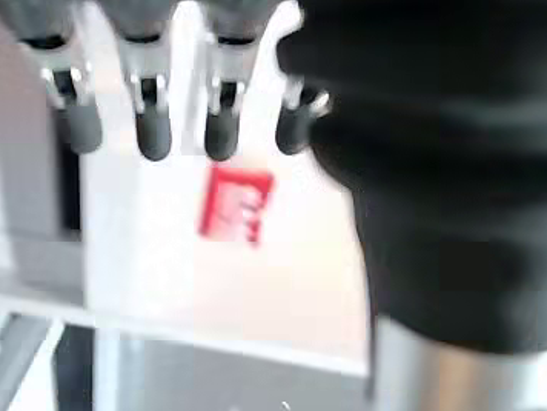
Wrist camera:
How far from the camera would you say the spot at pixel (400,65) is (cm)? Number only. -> 5.4
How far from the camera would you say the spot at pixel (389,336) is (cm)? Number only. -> 7.1
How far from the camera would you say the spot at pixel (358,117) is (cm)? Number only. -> 6.3
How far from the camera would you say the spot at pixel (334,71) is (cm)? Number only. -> 6.0
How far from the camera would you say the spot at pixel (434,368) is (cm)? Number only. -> 6.6
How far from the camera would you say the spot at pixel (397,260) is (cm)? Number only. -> 6.5
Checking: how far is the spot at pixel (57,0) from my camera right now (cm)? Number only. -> 8.8
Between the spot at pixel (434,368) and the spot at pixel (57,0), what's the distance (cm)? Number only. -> 8.6
